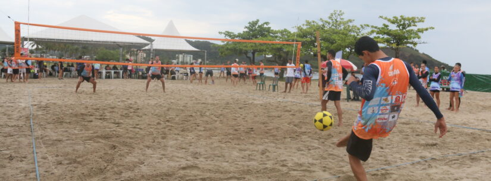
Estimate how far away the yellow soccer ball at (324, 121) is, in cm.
392.0
